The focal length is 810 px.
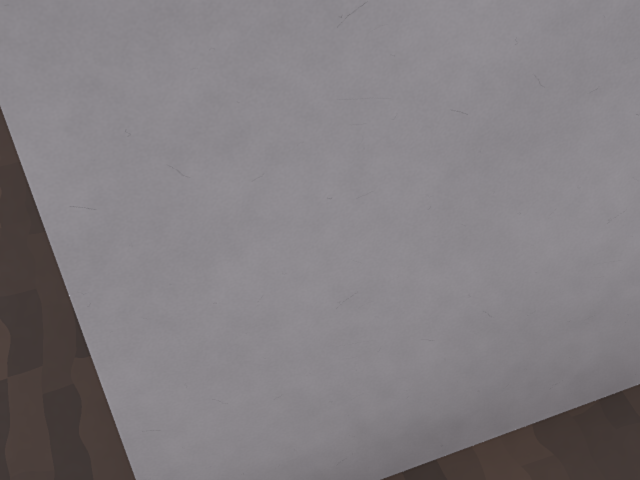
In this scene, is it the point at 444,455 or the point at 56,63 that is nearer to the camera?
the point at 56,63

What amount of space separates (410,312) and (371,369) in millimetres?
26

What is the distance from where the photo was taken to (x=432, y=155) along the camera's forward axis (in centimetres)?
19.8

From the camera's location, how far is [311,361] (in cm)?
23.9

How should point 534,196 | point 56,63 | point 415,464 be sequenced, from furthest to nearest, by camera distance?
point 415,464, point 534,196, point 56,63

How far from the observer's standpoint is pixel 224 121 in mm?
168

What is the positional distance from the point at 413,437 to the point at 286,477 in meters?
0.05

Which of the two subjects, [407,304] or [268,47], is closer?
[268,47]

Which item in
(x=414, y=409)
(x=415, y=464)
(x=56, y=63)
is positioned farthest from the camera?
(x=415, y=464)

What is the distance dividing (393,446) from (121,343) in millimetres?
130

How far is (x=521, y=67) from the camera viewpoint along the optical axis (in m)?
0.19

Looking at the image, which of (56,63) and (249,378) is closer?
(56,63)

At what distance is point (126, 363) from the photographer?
0.21m

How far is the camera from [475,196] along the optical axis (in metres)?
0.21

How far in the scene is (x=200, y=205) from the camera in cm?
18.2

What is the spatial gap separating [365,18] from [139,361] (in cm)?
10.6

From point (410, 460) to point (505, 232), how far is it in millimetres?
118

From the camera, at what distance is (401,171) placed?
0.20m

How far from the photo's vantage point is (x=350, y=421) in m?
0.27

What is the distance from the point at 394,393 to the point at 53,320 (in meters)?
0.18

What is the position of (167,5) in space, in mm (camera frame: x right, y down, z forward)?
(-28, -42, 146)

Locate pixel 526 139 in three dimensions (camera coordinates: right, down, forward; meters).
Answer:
(0.053, -0.026, 0.207)

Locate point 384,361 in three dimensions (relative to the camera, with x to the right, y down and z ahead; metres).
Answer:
(0.020, 0.038, 0.254)
